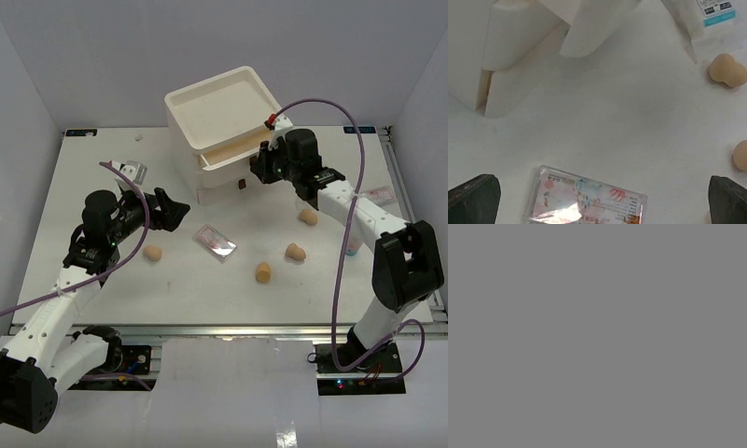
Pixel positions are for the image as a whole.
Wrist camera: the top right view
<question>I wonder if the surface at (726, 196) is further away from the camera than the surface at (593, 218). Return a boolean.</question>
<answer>False</answer>
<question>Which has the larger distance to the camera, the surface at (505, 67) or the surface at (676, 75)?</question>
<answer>The surface at (676, 75)</answer>
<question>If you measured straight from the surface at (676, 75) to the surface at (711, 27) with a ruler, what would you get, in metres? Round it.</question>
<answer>0.09 meters</answer>
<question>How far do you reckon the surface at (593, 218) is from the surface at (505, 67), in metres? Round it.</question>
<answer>0.16 meters</answer>
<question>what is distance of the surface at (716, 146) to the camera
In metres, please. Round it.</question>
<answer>0.48 meters</answer>
